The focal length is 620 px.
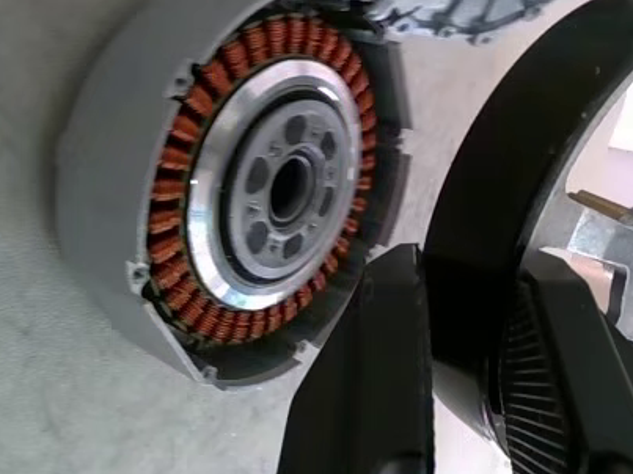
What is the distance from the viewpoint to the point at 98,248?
5.62 inches

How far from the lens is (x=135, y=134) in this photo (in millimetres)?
132

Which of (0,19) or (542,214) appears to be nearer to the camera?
(542,214)

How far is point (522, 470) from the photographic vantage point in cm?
7.5

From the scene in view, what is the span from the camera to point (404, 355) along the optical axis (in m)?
0.066

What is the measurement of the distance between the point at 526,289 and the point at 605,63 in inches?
1.33

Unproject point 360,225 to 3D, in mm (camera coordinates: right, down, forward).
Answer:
(15, -4, 206)

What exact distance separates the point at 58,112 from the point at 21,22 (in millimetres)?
20

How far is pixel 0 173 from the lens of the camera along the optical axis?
5.38 inches

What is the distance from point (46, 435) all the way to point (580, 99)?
15.5cm

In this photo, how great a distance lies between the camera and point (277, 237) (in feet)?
0.570

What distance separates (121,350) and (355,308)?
12.5cm

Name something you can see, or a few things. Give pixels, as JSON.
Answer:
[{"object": "motor housing", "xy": [239, 220]}]

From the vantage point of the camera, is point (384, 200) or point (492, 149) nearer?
point (492, 149)

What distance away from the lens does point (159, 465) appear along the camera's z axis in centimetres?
21.3

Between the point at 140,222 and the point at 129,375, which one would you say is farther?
the point at 129,375

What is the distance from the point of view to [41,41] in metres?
0.133

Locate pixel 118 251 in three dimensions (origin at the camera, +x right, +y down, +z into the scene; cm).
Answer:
(-4.2, 0.3, 13.9)
